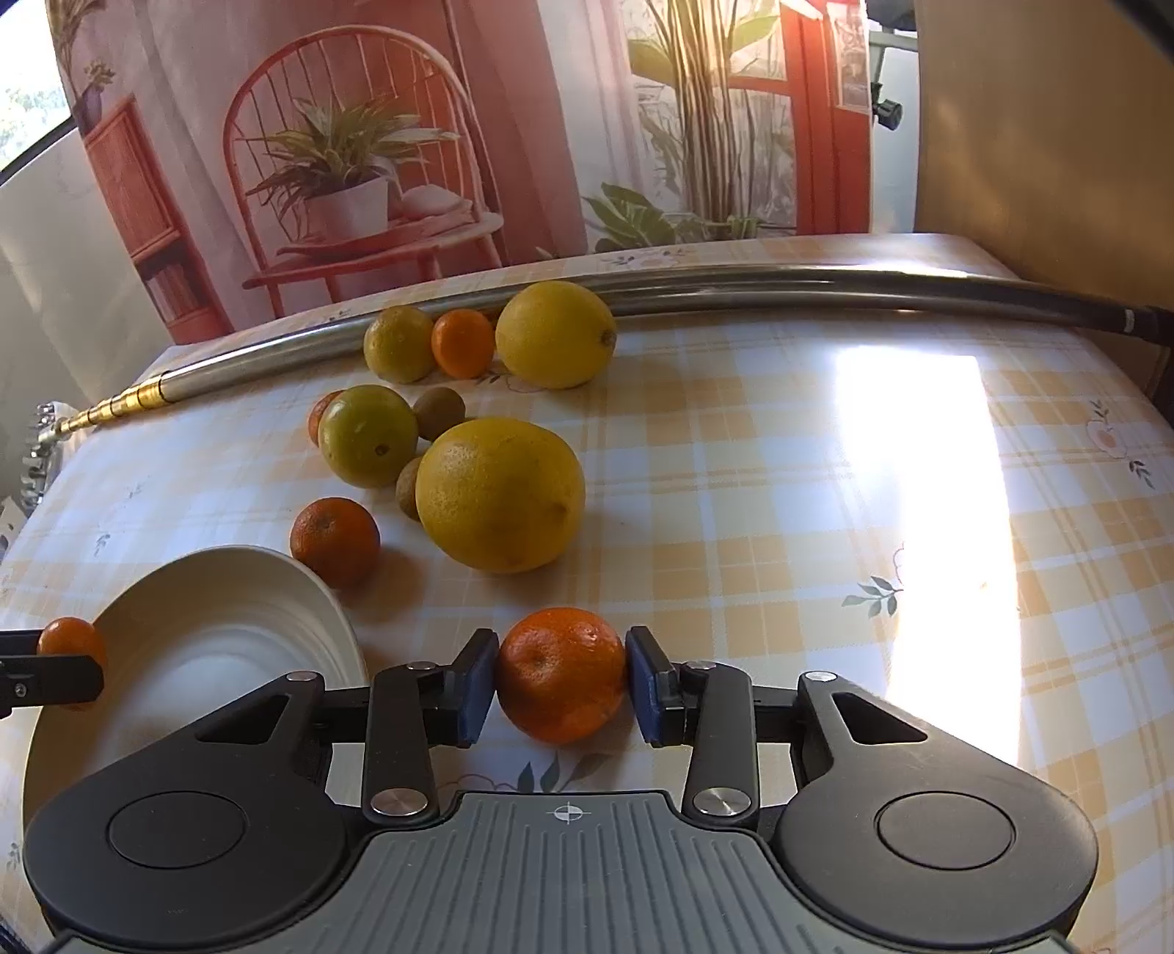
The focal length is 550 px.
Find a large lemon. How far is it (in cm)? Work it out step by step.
Pixel: (499, 485)
Endpoints: (416, 483), (582, 507)
Span in the image = sqrt((582 - 416)**2 + (507 - 483)**2) = 168 px
Actual span ~ 6.6 cm
Depth = focal length * actual span / span in the image = 550 * 6.6 / 168 = 21.6 cm
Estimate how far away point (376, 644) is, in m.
0.22
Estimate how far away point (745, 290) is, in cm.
33.9
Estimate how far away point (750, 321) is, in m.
0.34
